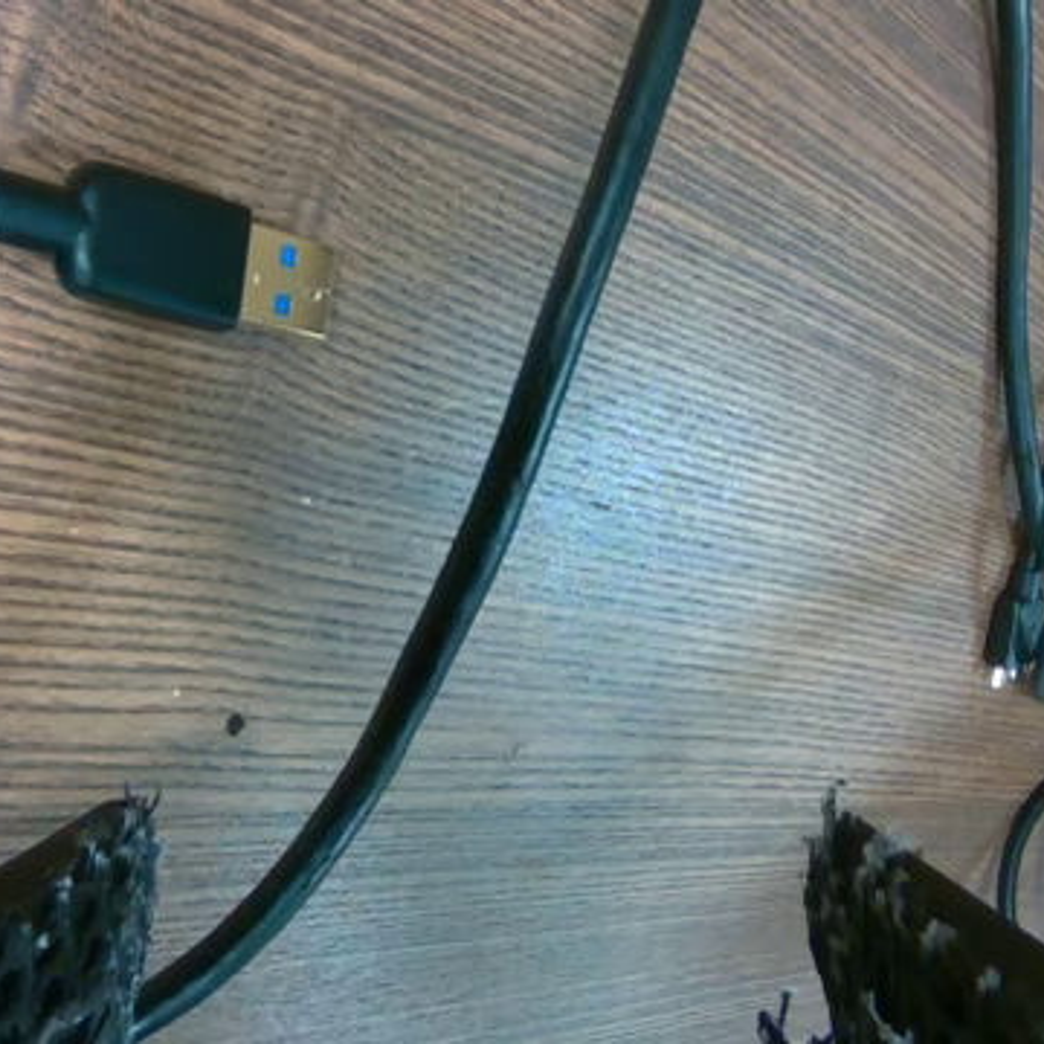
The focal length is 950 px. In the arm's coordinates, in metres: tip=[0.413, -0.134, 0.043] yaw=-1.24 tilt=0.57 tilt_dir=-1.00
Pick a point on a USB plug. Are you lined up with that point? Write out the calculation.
USB plug: at (192, 276)
Spot straight below the gripper: (289, 644)
Gap right in the picture ≈ -0.013 m
Gap up in the picture ≈ 0.054 m
Picture right, in the arm's axes = (cos(yaw), sin(yaw)) = (cos(-1.24), sin(-1.24)) = (0.325, -0.946)
Picture up, in the arm's axes = (-sin(yaw), cos(yaw)) = (0.946, 0.325)
Move = gap right × picture right + gap up × picture up = -0.013 × (0.325, -0.946) + 0.054 × (0.946, 0.325) = (0.047, 0.030) m
Goal = tip + move = (0.413, -0.134) + (0.047, 0.030) = (0.460, -0.104) m
Length of the move = √(0.047² + 0.030²) = 0.056 m
Lined up (within 0.02 m)? 0.056 ≥ 0.02, so no
